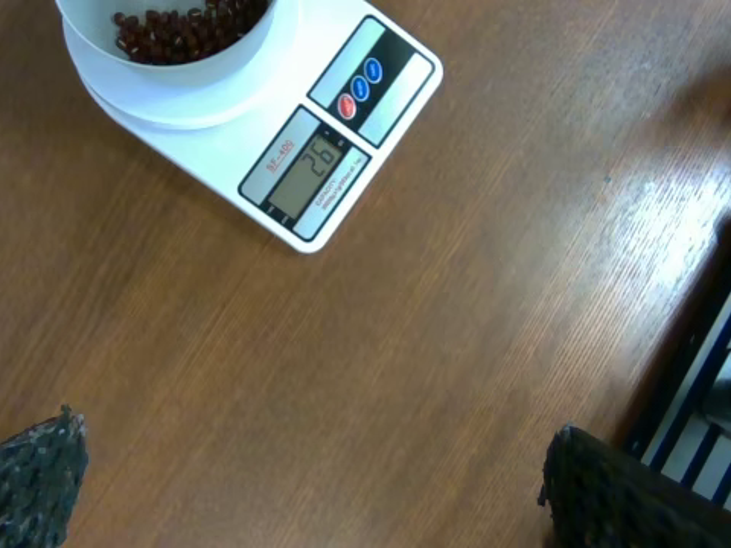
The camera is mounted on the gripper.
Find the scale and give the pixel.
(338, 145)
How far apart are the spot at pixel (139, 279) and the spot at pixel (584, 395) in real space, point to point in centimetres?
Around 29.2 centimetres.
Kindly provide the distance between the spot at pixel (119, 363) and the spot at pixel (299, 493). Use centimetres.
Around 13.9 centimetres.
